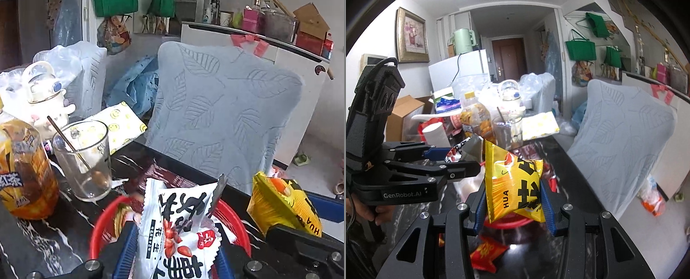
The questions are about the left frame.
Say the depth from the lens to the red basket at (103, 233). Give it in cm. Estimated at 19.9 centimeters.
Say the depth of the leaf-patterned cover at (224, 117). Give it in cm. Estimated at 56.2 centimeters.
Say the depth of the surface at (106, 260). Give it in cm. Estimated at 7.5 centimeters.
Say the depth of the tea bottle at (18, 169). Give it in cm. Estimated at 19.5 centimeters.
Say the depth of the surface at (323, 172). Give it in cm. Estimated at 158.4 centimeters.
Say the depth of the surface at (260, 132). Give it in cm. Estimated at 52.1 centimeters.
